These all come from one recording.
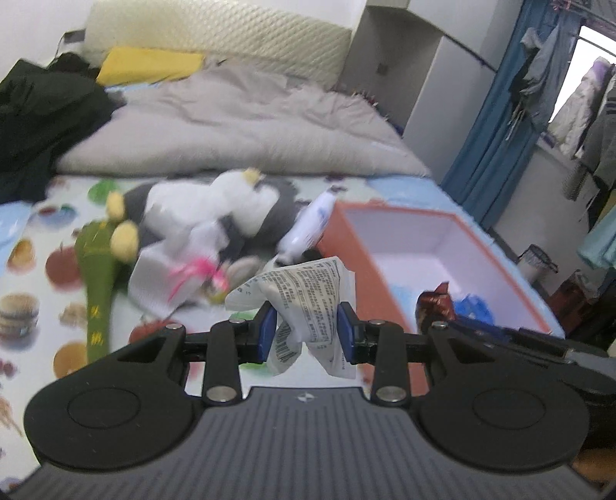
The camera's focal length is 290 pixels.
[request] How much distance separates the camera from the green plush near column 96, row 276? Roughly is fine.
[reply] 313mm
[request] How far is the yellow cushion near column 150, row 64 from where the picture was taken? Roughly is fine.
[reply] 1216mm
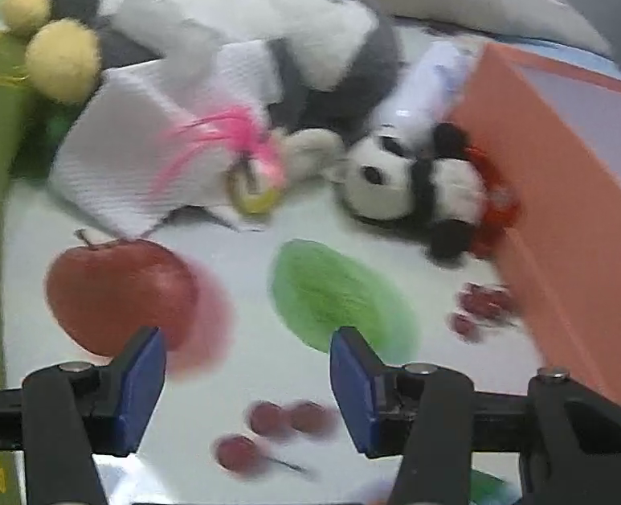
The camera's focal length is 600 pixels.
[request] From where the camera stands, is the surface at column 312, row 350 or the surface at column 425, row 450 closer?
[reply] The surface at column 425, row 450
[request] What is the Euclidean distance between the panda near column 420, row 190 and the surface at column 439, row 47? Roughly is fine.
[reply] 249mm
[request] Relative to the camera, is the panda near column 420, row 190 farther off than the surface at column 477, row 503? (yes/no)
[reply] Yes
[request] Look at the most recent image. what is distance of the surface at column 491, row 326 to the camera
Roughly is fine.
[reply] 391mm
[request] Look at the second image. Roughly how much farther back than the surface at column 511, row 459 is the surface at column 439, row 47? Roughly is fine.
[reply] 276mm
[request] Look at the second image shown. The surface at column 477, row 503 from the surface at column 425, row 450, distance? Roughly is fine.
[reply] 239mm
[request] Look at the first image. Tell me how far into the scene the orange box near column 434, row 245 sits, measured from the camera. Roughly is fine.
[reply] 620mm
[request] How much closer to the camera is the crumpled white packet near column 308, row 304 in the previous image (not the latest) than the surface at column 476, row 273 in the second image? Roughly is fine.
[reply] 286mm
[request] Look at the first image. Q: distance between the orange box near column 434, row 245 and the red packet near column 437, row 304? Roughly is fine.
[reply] 477mm
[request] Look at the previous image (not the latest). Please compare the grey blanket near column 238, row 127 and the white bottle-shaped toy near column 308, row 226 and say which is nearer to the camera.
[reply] The white bottle-shaped toy
